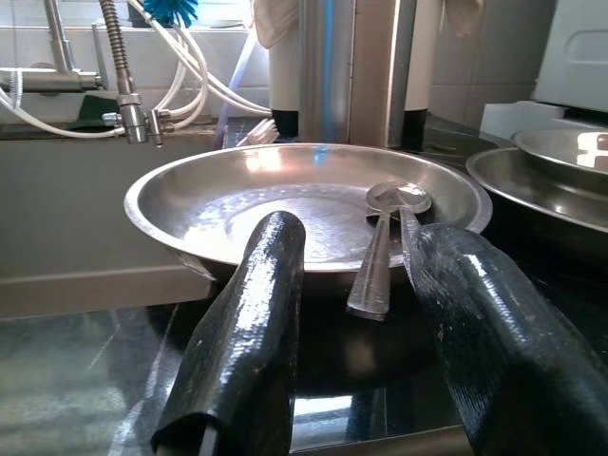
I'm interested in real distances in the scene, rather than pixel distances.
What is the Euclidean distance between the spot at column 272, row 142 and the spot at column 283, row 247?
roughly 0.35 m
Find the depth of the spot at column 367, row 431.
roughly 0.11 m
Which is the far one, the spot at column 453, row 156 or the spot at column 283, row 247?
the spot at column 453, row 156
